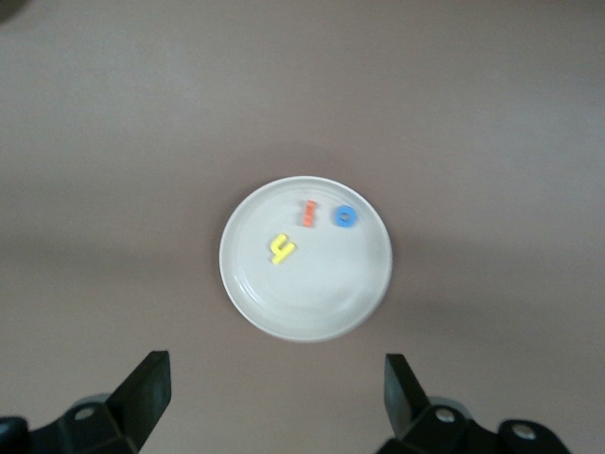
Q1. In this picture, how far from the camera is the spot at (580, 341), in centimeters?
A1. I'd estimate 47.0 cm.

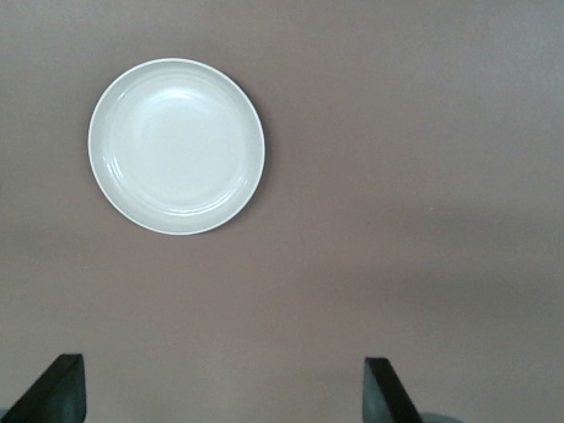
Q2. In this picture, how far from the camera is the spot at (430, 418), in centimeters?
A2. I'd estimate 64.4 cm.

